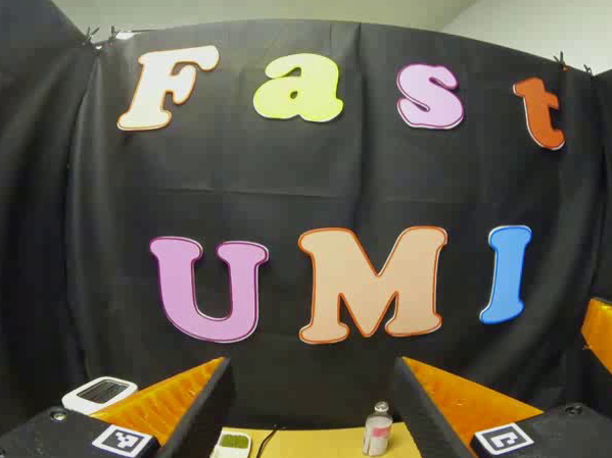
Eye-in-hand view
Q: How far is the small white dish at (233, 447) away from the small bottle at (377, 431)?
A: roughly 34.4 cm
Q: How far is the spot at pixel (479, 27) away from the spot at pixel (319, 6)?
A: roughly 109.3 cm
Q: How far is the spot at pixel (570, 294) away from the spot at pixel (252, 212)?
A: roughly 84.8 cm
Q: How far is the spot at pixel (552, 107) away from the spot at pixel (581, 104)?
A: roughly 11.2 cm
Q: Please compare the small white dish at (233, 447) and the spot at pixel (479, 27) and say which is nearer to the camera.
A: the small white dish at (233, 447)
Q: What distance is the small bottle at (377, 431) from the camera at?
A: roughly 58.8 cm
